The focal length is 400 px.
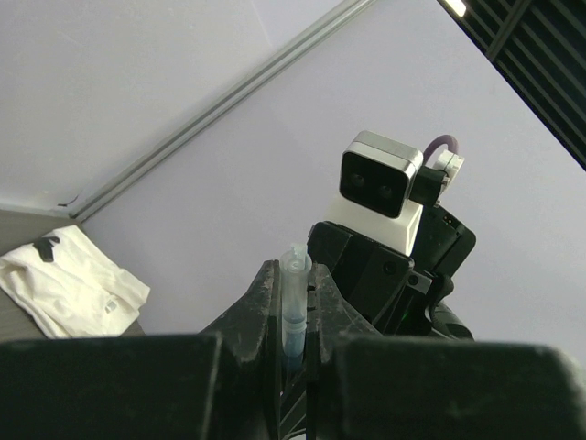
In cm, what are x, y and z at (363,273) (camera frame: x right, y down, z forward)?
(3.9, 2.9, 21.7)

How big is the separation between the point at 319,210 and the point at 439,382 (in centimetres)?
81.1

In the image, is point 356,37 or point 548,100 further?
point 548,100

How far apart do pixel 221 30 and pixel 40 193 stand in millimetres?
478

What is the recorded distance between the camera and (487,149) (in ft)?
2.60

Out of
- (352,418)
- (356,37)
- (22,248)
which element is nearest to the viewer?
(352,418)

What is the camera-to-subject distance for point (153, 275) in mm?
890

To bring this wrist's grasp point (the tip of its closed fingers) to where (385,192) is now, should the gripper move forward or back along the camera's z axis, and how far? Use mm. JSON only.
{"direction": "forward", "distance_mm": 79}

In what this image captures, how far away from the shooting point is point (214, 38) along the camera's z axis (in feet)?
2.32

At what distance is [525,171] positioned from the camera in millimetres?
775

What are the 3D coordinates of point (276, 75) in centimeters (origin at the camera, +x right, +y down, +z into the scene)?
(-3.6, -32.2, 88.4)

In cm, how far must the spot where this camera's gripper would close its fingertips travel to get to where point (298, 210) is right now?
70.0

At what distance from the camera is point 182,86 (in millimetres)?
769

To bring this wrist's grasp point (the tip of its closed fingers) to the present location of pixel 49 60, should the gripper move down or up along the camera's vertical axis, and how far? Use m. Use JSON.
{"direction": "up", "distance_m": 0.239}

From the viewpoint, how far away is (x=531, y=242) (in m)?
0.76

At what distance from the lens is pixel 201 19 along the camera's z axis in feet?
2.12

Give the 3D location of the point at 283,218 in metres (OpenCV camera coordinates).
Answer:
(-0.020, -0.003, 0.852)

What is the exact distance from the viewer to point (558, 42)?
2.22 m

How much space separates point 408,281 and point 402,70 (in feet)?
2.37

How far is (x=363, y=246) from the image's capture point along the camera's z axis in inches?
8.92

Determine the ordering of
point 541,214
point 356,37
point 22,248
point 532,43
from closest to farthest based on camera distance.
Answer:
point 22,248, point 541,214, point 356,37, point 532,43

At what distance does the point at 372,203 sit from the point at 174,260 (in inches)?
28.51

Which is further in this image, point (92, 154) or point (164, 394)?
point (92, 154)

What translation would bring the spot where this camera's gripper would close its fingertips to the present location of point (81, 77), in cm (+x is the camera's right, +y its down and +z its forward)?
(-32.1, -23.6, 45.5)

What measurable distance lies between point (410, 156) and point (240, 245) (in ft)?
2.21

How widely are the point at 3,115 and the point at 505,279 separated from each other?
0.90 metres

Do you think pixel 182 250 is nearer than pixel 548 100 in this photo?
Yes
